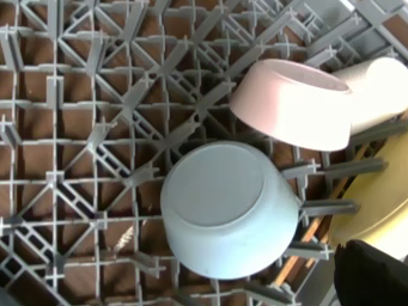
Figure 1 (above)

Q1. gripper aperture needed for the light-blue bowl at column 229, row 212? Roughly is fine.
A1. Around 4 inches.

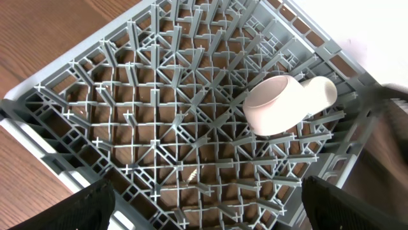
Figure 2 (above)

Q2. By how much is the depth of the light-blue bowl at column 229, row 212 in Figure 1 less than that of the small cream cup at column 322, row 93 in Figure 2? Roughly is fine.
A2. 3 inches.

